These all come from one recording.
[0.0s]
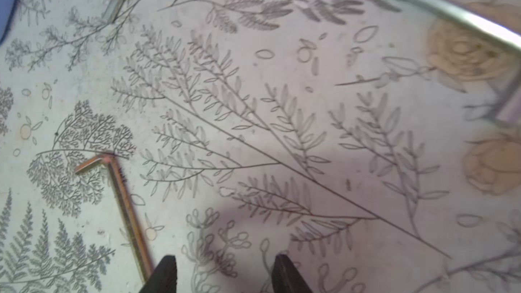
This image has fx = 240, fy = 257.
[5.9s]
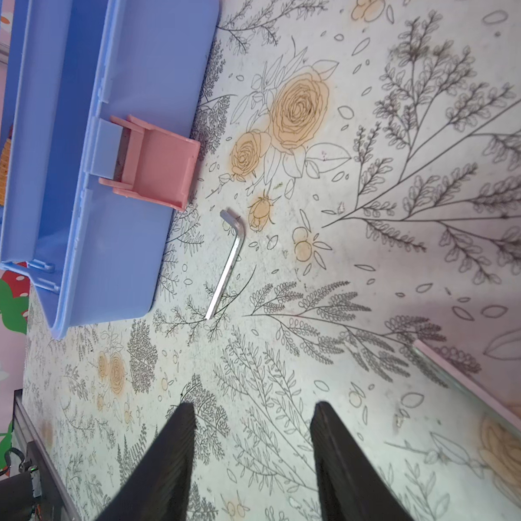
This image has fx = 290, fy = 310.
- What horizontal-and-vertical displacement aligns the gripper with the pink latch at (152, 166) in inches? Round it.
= left: 3, then up: 2
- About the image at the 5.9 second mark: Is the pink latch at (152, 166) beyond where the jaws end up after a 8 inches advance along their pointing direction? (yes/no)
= no
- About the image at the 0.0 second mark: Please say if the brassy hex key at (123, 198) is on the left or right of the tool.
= left
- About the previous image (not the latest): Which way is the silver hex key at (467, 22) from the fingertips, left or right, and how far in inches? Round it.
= right: 3
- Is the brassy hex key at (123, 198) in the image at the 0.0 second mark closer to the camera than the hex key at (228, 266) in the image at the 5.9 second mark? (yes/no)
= yes
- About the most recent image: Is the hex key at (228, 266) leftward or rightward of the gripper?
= left
